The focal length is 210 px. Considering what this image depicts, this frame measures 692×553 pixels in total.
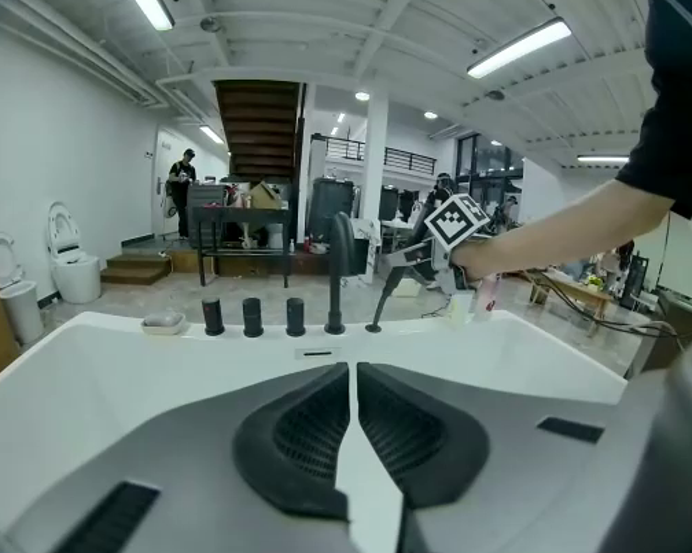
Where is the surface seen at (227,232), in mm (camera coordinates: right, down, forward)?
(-1548, -562, 2446)

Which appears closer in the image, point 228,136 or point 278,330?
point 278,330

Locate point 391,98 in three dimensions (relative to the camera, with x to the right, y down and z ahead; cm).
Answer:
(65.3, -252.3, 231.6)

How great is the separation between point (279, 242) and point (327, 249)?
65.6 cm

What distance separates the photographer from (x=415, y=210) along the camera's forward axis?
9.401 ft

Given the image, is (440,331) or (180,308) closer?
(440,331)

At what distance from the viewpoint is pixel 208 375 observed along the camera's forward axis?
41.4cm

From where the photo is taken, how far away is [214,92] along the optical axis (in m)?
2.056

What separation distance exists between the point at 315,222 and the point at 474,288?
2622 mm

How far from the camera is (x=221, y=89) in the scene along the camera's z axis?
2.048 metres

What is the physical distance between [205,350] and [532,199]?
6.977 m

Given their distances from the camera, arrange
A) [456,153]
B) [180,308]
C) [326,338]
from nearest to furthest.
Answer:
[326,338], [180,308], [456,153]

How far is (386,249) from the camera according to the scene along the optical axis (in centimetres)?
307.6

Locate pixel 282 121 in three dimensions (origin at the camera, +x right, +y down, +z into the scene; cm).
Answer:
(-106.6, -256.7, 284.1)

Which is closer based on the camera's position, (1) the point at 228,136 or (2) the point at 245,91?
(2) the point at 245,91

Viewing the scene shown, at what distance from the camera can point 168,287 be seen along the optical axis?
1.851m

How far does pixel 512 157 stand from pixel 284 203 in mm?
6986

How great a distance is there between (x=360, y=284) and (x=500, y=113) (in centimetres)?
356.1

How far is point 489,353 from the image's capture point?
1.855ft

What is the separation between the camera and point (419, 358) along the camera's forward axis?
20.66 inches

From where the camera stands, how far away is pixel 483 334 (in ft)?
1.913

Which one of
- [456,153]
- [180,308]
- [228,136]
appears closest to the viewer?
[180,308]

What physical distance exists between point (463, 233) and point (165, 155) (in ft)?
15.703
